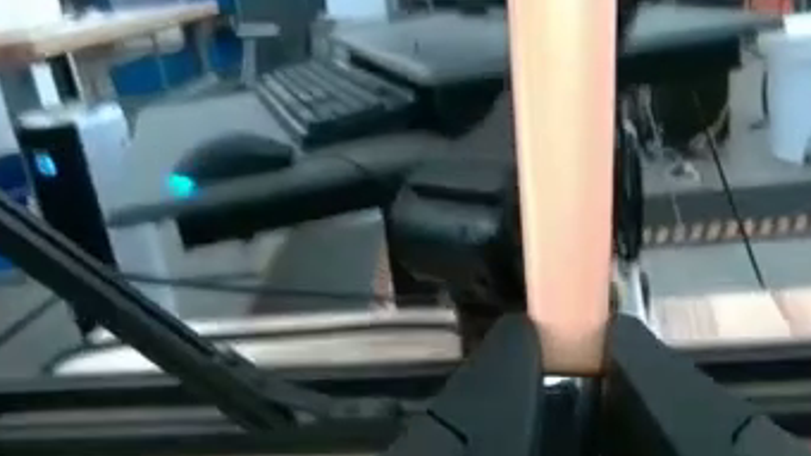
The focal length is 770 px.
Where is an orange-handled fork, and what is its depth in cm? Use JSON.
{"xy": [559, 70], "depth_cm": 8.9}
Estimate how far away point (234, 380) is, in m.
0.440
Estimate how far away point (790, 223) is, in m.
2.853
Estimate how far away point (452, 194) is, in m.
0.399
